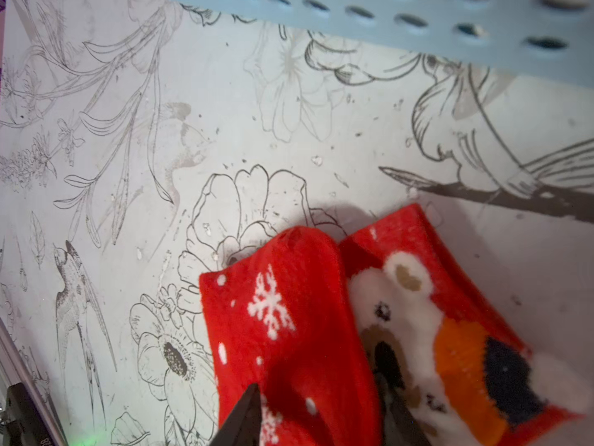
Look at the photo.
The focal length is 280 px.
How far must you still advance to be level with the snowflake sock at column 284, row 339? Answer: Approx. 9 mm.
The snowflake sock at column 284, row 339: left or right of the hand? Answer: Left for the snowflake sock at column 284, row 339.
